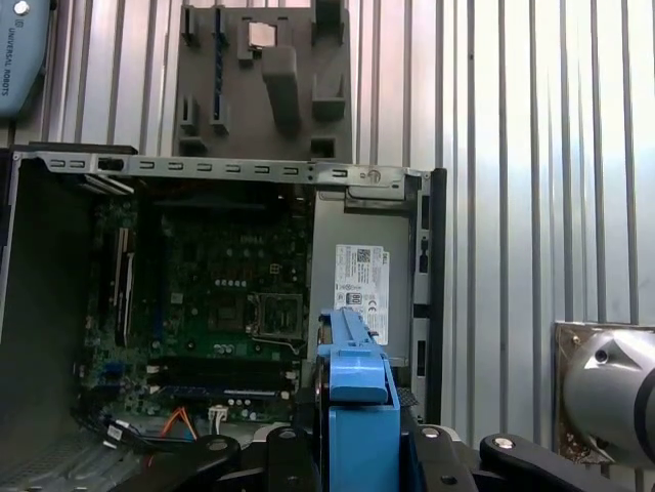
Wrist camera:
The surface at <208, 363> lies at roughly 44.6 centimetres from the camera.
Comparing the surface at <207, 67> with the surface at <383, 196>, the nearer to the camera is the surface at <383, 196>.
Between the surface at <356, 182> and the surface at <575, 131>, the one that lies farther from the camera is the surface at <575, 131>.
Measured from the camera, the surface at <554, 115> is 50.4 centimetres away.
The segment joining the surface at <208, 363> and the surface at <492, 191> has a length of 38.9 centimetres.
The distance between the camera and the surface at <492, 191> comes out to 49.4 centimetres.
